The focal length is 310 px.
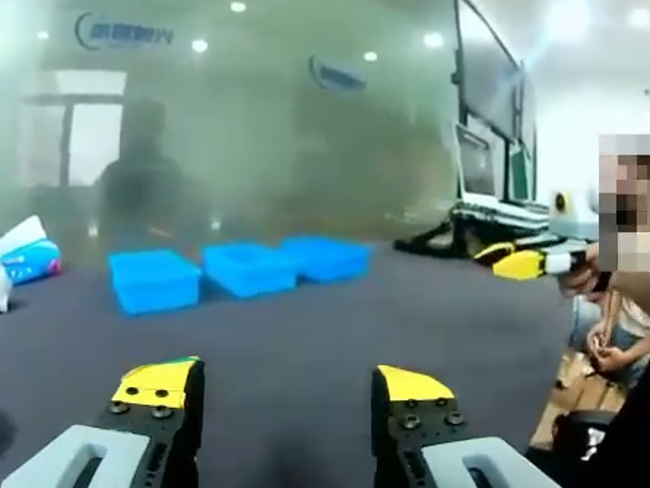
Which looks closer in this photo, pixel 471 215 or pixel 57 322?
pixel 57 322

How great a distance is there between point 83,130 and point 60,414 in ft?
1.894

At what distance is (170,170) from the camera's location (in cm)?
61.6

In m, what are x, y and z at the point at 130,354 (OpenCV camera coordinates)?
(-0.220, 0.129, 0.288)

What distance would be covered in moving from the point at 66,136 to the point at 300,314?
0.604 meters

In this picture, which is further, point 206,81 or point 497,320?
point 206,81

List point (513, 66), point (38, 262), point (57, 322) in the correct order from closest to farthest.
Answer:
1. point (57, 322)
2. point (38, 262)
3. point (513, 66)

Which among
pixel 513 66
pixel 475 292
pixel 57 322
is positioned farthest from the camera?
pixel 513 66

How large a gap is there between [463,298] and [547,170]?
2201 millimetres

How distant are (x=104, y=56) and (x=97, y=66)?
0.031 meters

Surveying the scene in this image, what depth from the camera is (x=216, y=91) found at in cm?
65.5

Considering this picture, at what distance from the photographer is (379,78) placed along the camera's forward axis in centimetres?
98.0

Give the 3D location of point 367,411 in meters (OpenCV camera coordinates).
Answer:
(0.040, 0.145, 0.241)

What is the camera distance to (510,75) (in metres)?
0.963

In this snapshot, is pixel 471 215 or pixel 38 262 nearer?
pixel 38 262

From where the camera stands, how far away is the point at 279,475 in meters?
0.162

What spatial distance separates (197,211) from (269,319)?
0.361 meters

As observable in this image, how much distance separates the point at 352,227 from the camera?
3.180 ft

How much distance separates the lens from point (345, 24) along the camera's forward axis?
0.863m

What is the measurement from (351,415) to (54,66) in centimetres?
83.1

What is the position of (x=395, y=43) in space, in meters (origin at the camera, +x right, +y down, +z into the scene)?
(0.297, -0.784, 1.014)

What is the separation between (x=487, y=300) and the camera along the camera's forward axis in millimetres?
537

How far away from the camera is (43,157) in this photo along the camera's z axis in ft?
1.392
